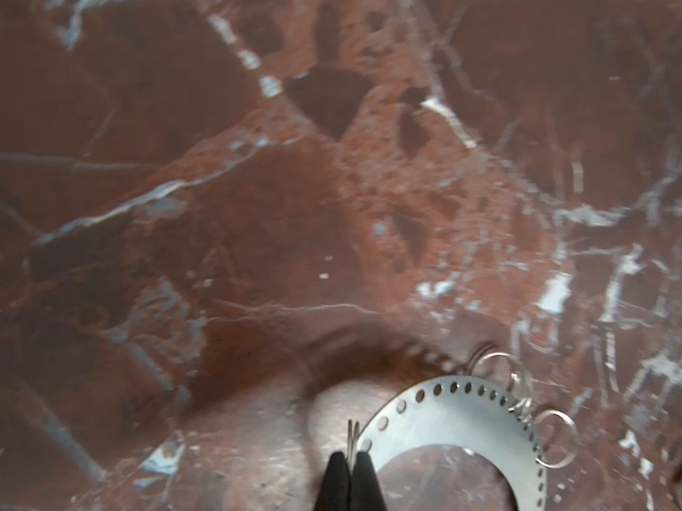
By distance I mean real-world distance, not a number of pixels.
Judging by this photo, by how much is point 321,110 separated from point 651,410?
23.3 cm

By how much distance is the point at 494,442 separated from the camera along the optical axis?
149 millimetres

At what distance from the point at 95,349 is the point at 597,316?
0.704 ft

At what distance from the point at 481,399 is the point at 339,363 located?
65 millimetres

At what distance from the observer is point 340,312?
129 millimetres

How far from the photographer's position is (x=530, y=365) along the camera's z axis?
0.519ft

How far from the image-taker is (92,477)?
0.107 m

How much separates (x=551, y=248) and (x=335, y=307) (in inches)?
4.20

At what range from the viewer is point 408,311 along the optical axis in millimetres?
138

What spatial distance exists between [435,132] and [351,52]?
4.2cm

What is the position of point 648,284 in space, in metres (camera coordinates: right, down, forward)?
(0.165, 0.015, 0.180)

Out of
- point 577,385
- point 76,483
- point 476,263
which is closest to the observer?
point 76,483

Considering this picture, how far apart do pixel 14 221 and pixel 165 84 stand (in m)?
0.056

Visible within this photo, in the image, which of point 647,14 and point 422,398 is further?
point 647,14

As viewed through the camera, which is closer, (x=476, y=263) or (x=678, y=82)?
(x=476, y=263)

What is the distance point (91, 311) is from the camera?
0.106 metres

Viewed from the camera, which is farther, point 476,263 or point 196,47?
point 476,263

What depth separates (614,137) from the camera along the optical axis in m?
0.167

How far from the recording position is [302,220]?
0.124 meters

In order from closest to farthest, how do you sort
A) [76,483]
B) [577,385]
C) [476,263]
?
[76,483] < [476,263] < [577,385]

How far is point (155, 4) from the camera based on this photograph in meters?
0.108

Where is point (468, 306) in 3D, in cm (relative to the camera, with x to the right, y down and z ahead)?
(5.5, 2.1, 14.6)

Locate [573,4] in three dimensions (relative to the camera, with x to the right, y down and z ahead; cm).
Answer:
(10.3, -10.4, 15.6)
